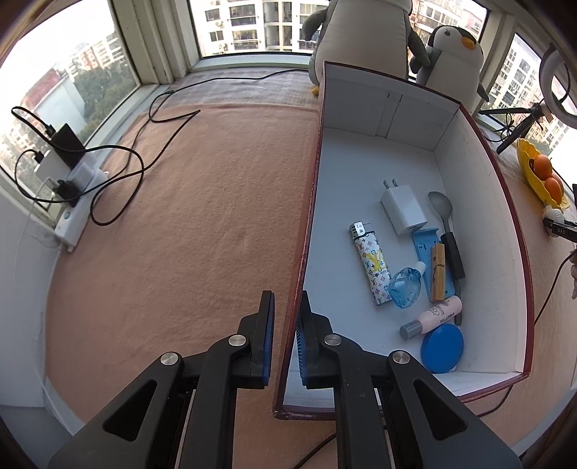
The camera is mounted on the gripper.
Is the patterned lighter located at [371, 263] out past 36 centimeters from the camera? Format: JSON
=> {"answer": false}
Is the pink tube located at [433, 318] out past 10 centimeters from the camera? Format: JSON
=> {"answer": true}
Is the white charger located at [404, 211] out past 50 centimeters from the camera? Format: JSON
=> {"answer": false}
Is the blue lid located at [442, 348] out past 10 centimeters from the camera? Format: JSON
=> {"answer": true}
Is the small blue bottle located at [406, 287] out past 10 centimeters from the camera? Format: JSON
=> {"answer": true}
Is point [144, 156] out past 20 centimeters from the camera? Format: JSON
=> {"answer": true}
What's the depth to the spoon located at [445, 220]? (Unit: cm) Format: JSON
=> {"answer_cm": 22}
